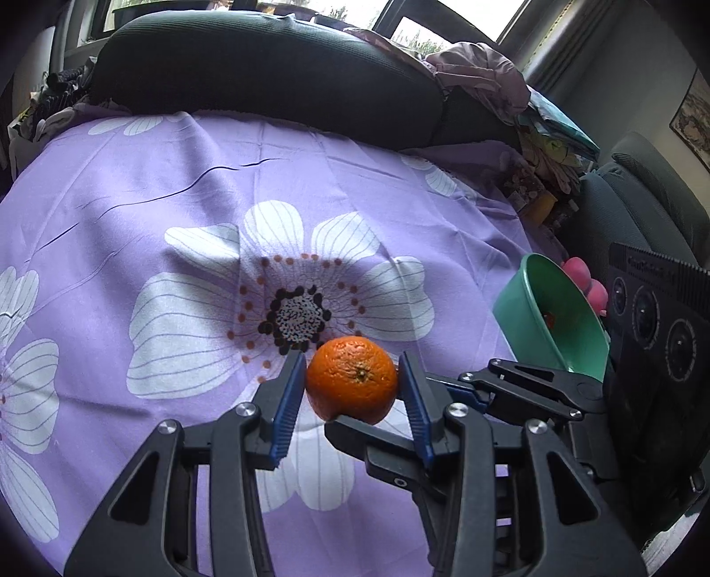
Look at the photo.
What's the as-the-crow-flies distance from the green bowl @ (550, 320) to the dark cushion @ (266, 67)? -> 0.599 m
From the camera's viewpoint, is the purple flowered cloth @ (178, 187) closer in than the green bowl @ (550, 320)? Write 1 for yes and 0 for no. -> 1
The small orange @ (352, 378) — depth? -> 0.102 m
